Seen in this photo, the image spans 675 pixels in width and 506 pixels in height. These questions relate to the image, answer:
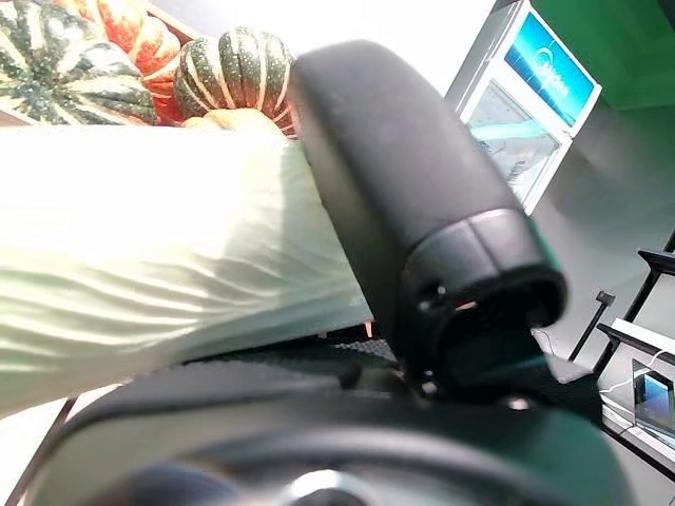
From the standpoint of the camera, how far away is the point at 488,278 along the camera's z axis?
0.160 feet

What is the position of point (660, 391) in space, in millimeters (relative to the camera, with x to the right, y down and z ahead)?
(1203, 532, 1138)

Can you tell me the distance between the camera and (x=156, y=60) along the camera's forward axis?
1.629 ft

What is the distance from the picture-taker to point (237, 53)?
451 mm

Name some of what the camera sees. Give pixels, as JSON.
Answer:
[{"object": "cabbage", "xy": [158, 231]}]

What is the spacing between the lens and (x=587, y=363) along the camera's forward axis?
5.100 feet

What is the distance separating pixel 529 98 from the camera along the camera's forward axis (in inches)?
52.89

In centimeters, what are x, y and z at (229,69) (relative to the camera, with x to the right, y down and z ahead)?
(-14.4, -25.0, 45.0)

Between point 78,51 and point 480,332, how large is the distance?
19.59 inches

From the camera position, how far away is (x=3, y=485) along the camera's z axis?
32.5cm

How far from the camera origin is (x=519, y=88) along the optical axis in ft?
4.296

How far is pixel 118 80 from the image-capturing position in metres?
0.384
